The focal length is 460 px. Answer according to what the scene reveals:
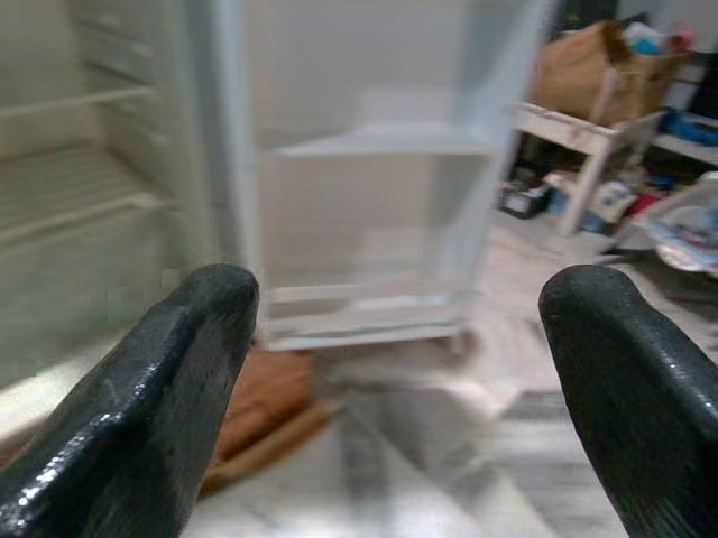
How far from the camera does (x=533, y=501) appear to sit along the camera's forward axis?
841 mm

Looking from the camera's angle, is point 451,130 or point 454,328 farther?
point 454,328

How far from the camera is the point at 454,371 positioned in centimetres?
106.5

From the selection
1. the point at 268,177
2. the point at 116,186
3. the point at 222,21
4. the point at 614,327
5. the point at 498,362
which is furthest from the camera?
the point at 498,362

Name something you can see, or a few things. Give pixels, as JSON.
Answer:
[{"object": "door racks", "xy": [386, 139]}]

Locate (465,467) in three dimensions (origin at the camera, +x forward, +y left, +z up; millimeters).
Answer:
(879, -206, -391)

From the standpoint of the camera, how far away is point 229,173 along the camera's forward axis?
632 mm

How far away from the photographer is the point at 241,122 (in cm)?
53.0

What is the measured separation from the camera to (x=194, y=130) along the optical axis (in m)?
0.59

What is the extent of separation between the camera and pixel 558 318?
0.312ft

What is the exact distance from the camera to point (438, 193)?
701 mm

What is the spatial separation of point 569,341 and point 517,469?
3.026 ft

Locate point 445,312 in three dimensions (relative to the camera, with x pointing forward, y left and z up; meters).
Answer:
(0.784, -0.150, -0.080)

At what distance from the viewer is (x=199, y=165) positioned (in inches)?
24.43

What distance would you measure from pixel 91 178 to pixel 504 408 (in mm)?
920

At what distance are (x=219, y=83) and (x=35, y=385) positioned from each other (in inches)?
20.73

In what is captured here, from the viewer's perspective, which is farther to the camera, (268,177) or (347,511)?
(347,511)

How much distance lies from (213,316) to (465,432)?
3.129 feet
